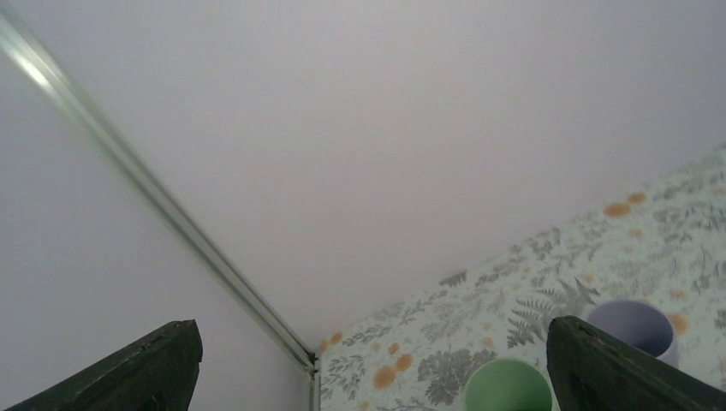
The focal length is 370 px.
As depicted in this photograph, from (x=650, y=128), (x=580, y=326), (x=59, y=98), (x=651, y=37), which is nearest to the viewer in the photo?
(x=580, y=326)

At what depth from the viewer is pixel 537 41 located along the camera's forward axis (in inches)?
21.38

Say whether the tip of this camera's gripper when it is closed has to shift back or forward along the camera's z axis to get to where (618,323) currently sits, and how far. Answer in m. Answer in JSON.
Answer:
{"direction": "forward", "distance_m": 0.313}

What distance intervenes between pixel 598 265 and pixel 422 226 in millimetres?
282

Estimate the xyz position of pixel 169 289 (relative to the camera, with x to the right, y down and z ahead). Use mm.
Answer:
(-273, 119, 515)

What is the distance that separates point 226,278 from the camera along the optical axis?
64.2cm

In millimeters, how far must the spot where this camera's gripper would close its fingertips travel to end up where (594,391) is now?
50

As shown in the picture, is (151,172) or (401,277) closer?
(151,172)

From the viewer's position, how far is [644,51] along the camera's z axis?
1.846ft

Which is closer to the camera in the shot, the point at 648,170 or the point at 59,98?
the point at 59,98

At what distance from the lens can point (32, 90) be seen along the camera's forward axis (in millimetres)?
465

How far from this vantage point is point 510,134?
0.60 meters

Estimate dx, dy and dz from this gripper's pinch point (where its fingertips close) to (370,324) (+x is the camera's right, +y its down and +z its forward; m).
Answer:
(0.009, 0.200, 0.626)

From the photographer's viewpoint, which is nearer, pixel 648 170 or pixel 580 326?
pixel 580 326

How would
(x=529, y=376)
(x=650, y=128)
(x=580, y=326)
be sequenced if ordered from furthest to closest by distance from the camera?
(x=650, y=128)
(x=529, y=376)
(x=580, y=326)

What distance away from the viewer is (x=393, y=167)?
2.009 ft

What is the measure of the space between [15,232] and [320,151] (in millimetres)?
374

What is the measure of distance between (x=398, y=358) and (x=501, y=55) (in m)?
0.51

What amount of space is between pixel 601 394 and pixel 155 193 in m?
0.62

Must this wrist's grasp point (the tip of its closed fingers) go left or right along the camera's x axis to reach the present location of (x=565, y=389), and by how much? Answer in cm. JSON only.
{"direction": "right", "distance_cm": 4.5}

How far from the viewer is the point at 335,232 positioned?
657mm

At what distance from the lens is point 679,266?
20.05 inches

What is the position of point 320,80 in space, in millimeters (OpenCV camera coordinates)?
(-64, -182, 543)

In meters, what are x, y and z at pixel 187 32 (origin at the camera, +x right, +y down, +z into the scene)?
(-0.241, -0.232, 0.498)

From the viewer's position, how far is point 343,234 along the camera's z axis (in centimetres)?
66.0

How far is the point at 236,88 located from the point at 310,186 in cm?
18.6

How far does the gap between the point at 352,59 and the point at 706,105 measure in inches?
23.37
